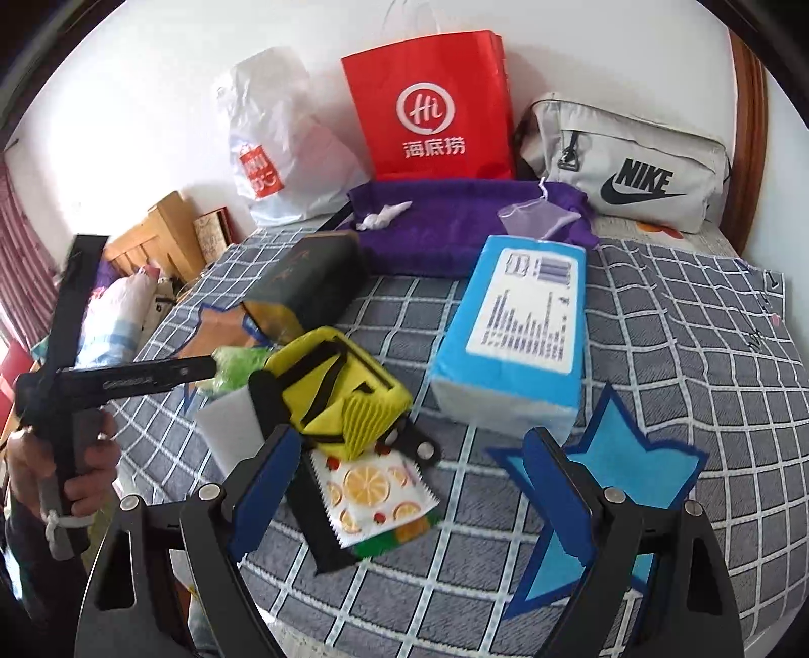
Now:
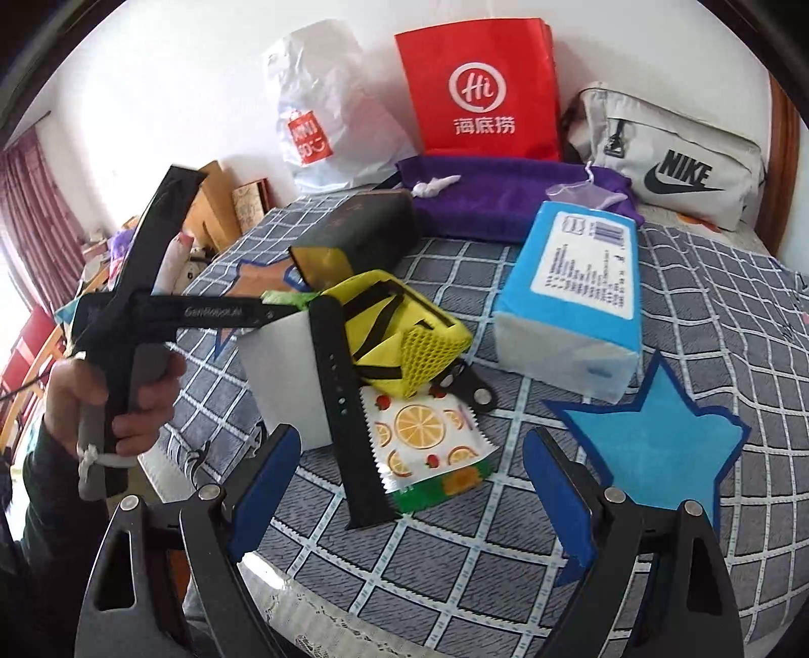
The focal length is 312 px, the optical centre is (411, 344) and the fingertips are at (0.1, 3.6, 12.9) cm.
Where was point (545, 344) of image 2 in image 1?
[483, 403]
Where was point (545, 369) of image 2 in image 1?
[488, 419]
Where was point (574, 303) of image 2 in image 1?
[510, 362]
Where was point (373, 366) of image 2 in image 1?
[317, 434]
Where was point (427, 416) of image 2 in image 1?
[372, 475]
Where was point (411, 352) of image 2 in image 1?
[352, 419]
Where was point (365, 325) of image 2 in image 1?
[311, 388]
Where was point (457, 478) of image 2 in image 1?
[406, 527]
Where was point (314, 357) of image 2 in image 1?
[260, 430]
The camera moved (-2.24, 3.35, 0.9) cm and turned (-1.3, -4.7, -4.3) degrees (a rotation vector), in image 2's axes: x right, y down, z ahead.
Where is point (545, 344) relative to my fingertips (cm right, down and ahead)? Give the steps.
Same point in image 1: (483, 403)
Lens distortion: small
Without the rotation = (483, 403) rotated by (1.3, 4.7, 4.3) degrees = (506, 403)
Disparity in y = 403 - 344 = 59 px
Pixels from centre = 403 - 344 = 59 px
Depth = (focal length * move down - pixels from centre * move ahead) / disparity = (312 * 3.35 - 59 * 0.9) / 59 = (1045.2 - 53.1) / 59 = 992.1 / 59 = 16.8 cm
Right of the camera: about 7.8 cm
Down from the camera: about 0.0 cm
From the fingertips = (right, down, depth) - fingertips = (7.8, 0.0, 16.8) - (0.1, 3.6, 12.9) = (7.7, -3.6, 3.9) cm
Between the fingers? no
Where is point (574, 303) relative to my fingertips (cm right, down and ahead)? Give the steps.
Same point in image 1: (510, 362)
Lens distortion: too large to triangulate
Depth by eye: about 15.7 cm
Right of the camera: about 9.1 cm
Down from the camera: about -2.3 cm
From the fingertips = (right, down, depth) - fingertips = (9.1, -2.3, 15.7) - (0.1, 3.6, 12.9) = (9.0, -5.9, 2.8) cm
Between the fingers? no
